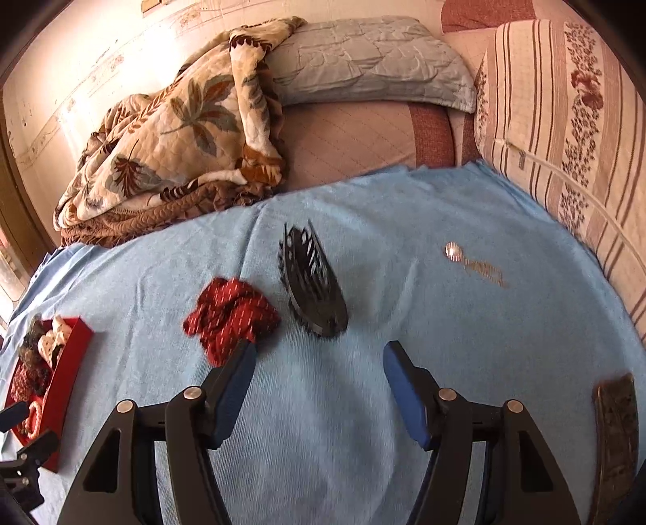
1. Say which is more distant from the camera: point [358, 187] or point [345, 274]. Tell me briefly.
It would be point [358, 187].
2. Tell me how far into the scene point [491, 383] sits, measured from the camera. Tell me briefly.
It's about 141 mm away.
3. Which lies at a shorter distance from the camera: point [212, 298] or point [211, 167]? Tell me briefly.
Point [212, 298] sits closer.
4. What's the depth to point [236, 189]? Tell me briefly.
I'd say 415 mm.
